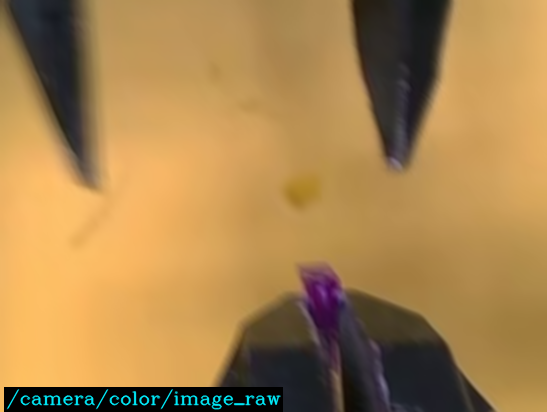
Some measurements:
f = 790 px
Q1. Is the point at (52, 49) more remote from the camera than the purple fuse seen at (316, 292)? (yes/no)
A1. yes

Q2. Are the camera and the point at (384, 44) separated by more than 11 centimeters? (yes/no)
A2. yes

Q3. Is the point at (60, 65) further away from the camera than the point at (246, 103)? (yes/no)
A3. no

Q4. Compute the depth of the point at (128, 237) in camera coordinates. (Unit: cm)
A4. ~22.4 centimeters

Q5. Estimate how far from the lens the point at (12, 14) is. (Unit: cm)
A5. ~14.6 centimeters

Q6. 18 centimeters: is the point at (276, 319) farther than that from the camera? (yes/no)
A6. no

